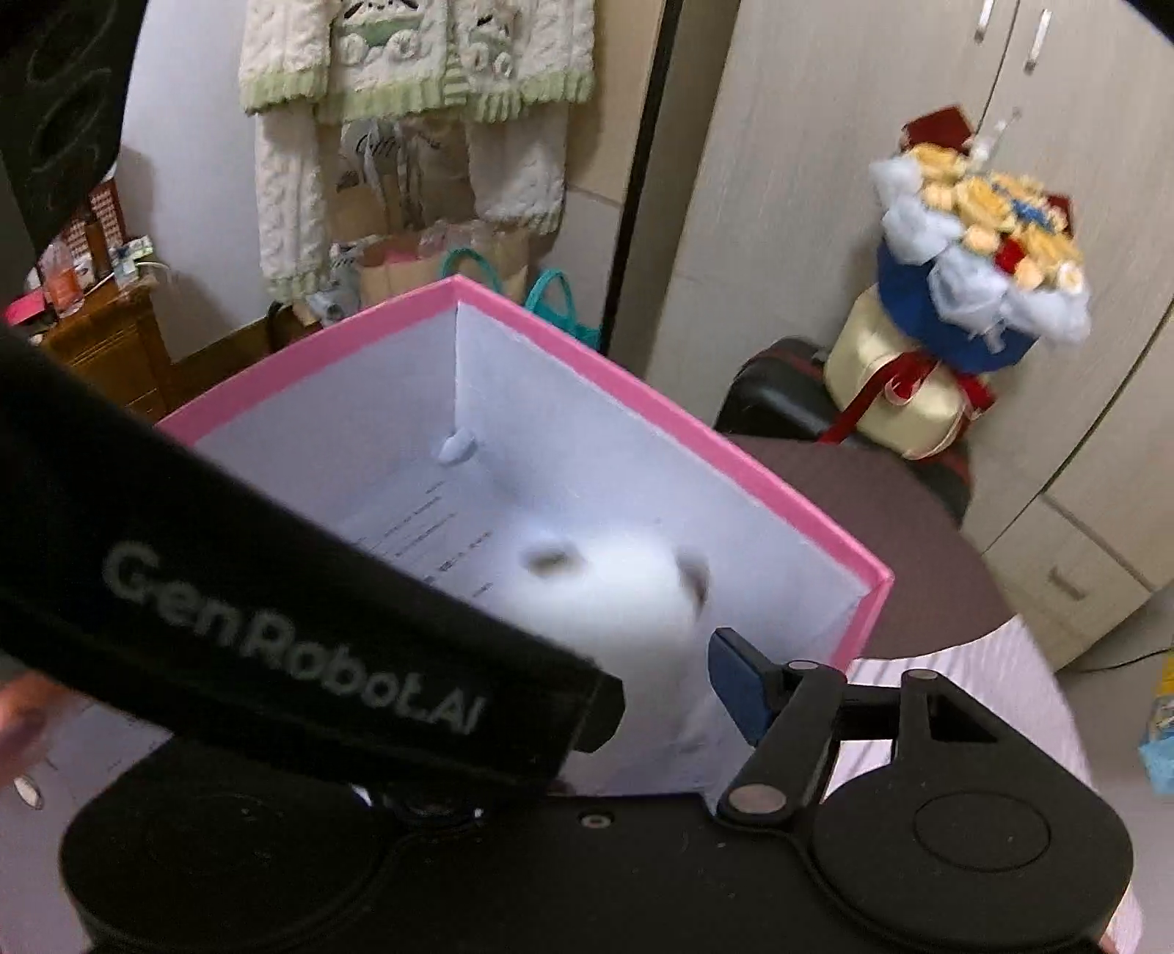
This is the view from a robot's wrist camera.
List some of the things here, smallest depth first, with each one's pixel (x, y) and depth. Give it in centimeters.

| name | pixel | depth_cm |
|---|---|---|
| pink and white box | [442, 430] | 27.4 |
| cream round bag | [907, 401] | 52.6 |
| black chair | [781, 392] | 65.1 |
| wooden cabinet | [780, 238] | 70.0 |
| brown paper bag | [391, 267] | 83.6 |

